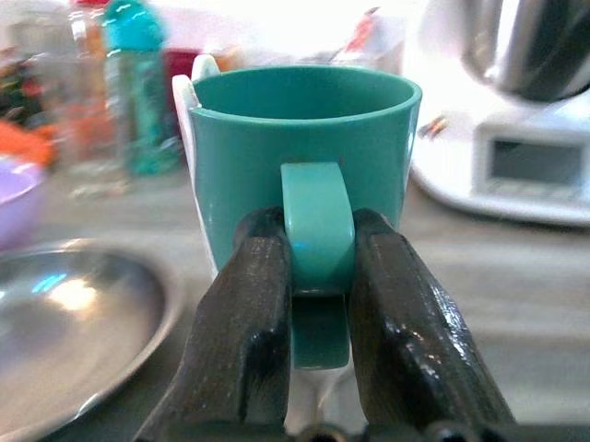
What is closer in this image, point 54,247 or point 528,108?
point 54,247

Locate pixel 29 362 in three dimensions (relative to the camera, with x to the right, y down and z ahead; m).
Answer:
(-0.144, 0.078, 0.202)

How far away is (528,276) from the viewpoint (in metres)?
0.298

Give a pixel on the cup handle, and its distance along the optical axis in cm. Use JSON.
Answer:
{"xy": [318, 226], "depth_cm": 7.8}

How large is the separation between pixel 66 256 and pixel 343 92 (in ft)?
0.709

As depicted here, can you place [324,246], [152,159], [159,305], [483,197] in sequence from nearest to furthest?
[324,246]
[159,305]
[483,197]
[152,159]

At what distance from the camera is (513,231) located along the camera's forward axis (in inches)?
14.82

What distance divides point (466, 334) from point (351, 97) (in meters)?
0.116

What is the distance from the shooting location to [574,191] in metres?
0.376

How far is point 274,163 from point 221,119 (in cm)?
1.7

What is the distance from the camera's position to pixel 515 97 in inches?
16.56

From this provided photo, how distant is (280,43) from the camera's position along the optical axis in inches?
27.76

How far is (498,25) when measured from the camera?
1.460 feet

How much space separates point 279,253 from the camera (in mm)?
73

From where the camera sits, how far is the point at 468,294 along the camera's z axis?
10.80 inches

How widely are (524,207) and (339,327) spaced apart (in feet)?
1.216

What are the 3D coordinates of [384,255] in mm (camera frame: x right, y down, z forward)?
(17, 7, 72)

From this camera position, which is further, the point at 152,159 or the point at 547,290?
the point at 152,159
